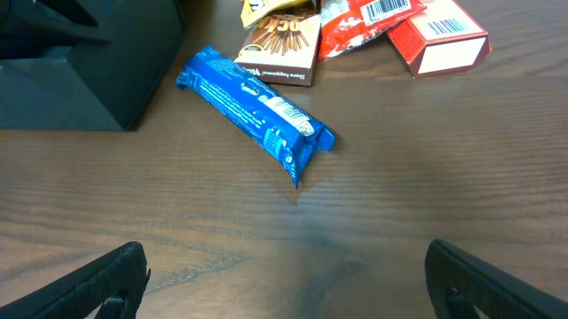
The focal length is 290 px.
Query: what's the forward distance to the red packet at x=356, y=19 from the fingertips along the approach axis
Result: roughly 0.250 m
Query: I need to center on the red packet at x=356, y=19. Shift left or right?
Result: right
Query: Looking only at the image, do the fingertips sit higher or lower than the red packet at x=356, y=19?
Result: lower
